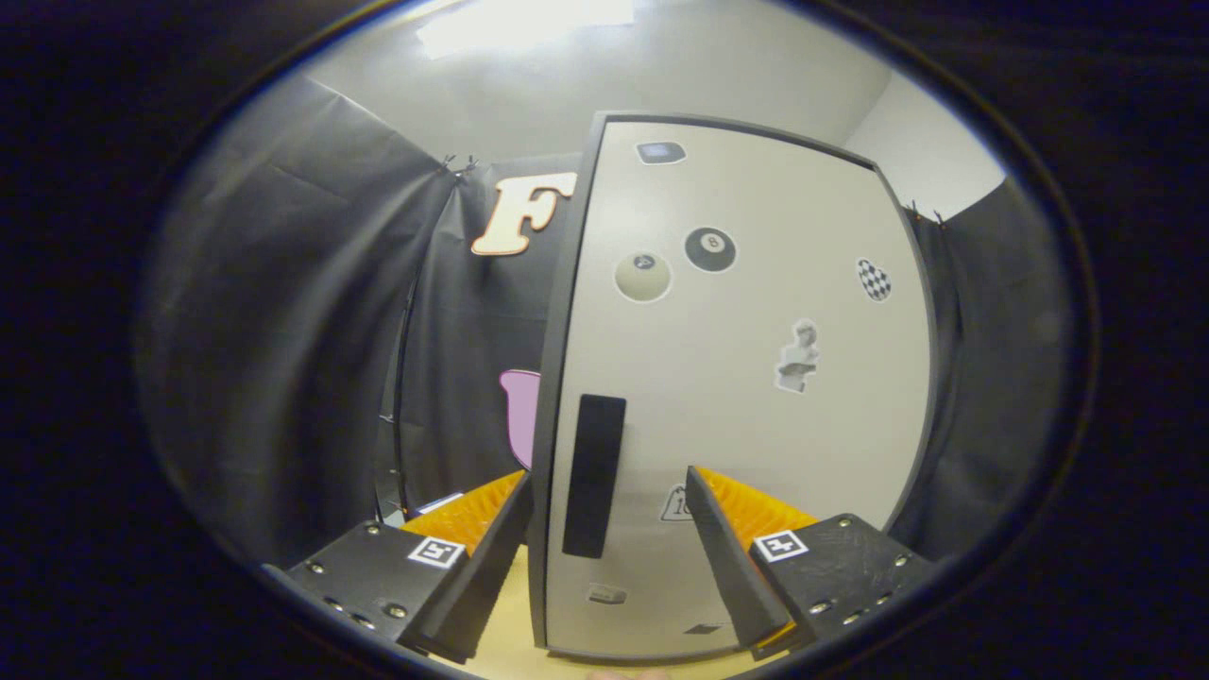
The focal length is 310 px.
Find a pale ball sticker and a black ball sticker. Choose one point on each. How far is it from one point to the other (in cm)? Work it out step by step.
Pale ball sticker: at (643, 278), depth ~ 21.9 cm
Black ball sticker: at (709, 248), depth ~ 21.6 cm
Offset in the image plane ~ 5.9 cm
Depth offset = 21.9 - 21.6 = 0.3 cm
Distance = sqrt(offset in the image plane**2 + depth offset**2) = sqrt(5.9**2 + 0.3**2) = 5.9 cm
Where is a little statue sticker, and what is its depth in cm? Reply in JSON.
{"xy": [798, 356], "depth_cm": 19.9}
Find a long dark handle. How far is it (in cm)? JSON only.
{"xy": [596, 476], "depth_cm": 17.9}
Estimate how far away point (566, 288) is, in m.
0.222
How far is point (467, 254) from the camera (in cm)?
72.1
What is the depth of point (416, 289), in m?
0.731
